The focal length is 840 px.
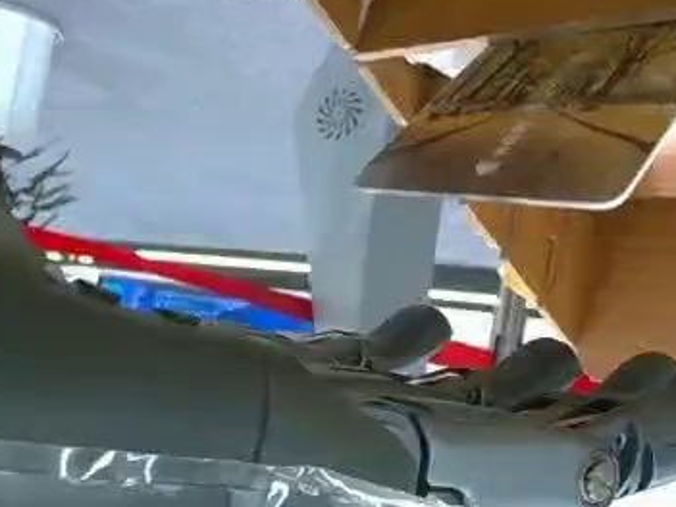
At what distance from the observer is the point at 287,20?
235.5 cm

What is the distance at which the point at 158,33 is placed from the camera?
2720 mm

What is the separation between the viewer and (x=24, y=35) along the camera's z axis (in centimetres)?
283.2

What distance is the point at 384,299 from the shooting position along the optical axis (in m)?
1.287

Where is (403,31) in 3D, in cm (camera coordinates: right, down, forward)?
(1.4, -4.9, 18.1)

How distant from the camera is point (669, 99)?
0.389ft

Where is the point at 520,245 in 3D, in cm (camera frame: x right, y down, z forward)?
(5.4, -0.2, 24.2)

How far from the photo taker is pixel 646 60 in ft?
0.430

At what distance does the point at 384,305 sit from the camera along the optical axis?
1.286 meters

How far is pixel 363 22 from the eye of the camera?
0.191 m

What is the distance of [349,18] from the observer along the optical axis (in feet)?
0.618
